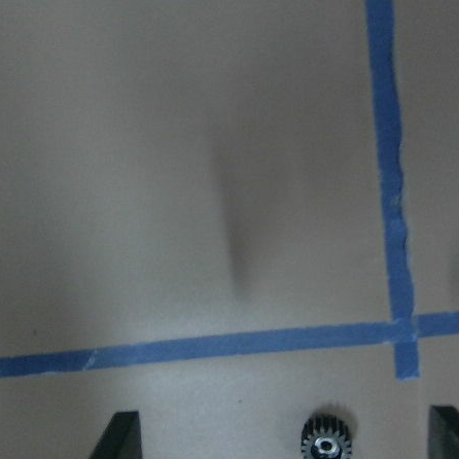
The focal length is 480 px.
Question: sideways offset the small black toothed bearing gear vs gripper
[metres]
Answer: right: 0.022

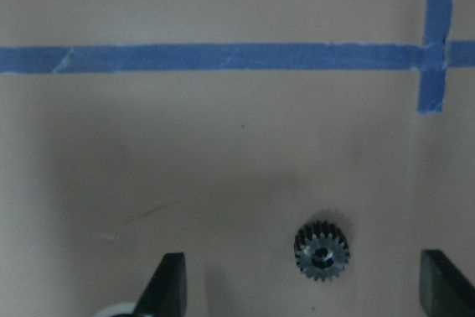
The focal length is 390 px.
Question: sideways offset the small black toothed bearing gear vs gripper
[metres]
Answer: right: 0.008

